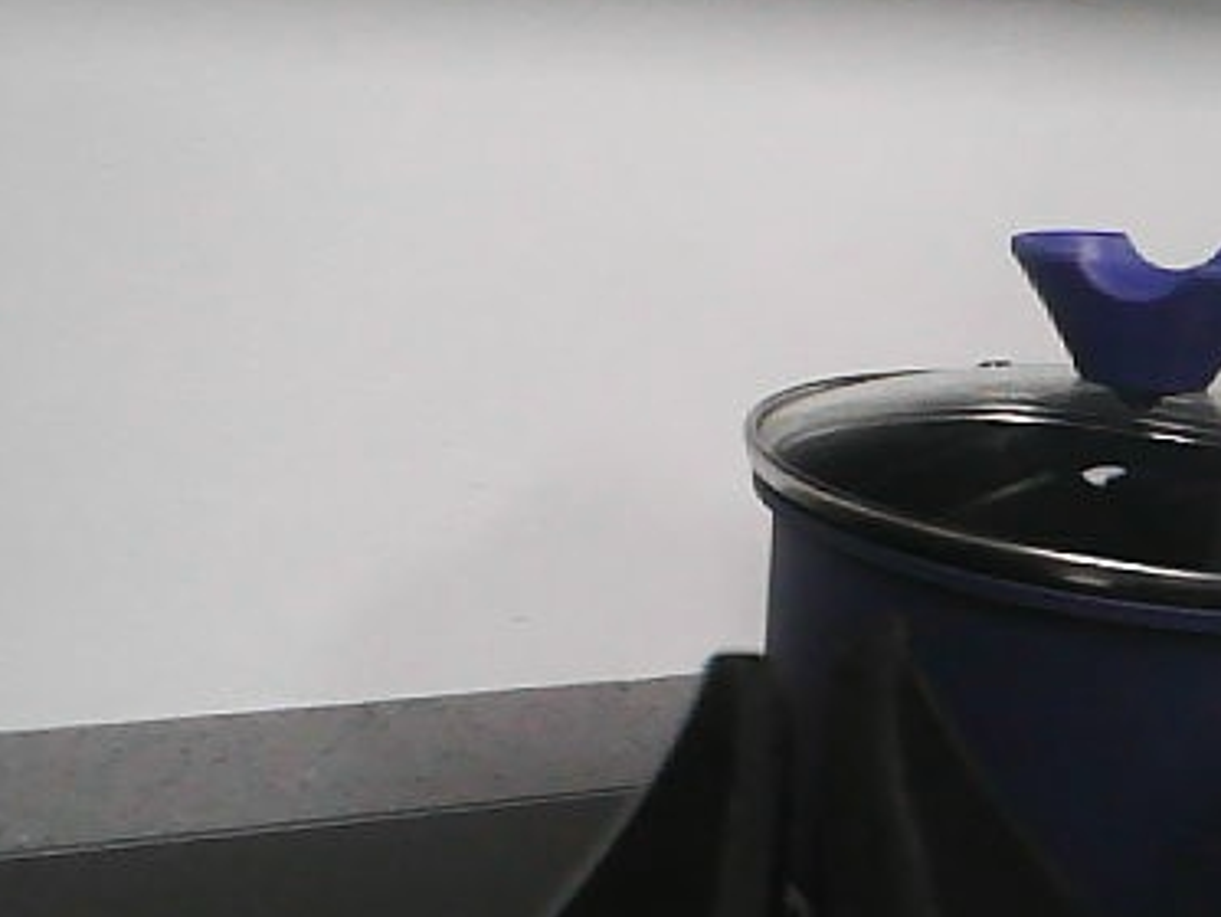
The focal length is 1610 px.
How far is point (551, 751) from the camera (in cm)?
52.9
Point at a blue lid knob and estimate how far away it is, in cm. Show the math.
Location: (1147, 332)
Opposite edges: (1146, 399), (1158, 265)
Span in the image = √((1158 − 1146)² + (399 − 265)²) = 135 px
Actual span ≈ 2.8 cm
Depth = focal length × actual span / span in the image = 1610 × 2.8 / 135 = 33.4 cm
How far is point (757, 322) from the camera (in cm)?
58.8
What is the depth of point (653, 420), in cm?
58.0
